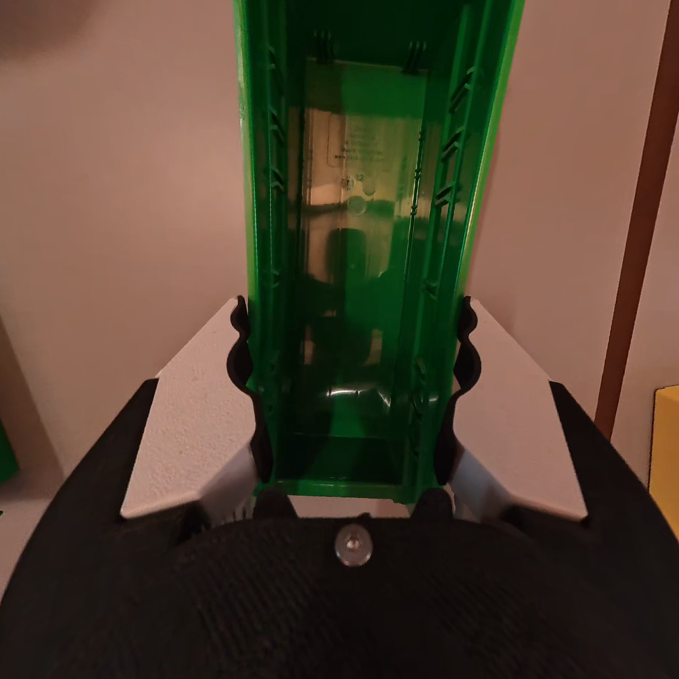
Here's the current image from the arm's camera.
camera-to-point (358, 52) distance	17.1 centimeters
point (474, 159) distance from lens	12.0 centimeters
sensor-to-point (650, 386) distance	25.1 centimeters
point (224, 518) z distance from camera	7.0 centimeters
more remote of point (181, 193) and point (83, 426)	Point (83, 426)
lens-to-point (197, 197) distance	21.7 centimeters
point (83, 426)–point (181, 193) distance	20.0 centimeters
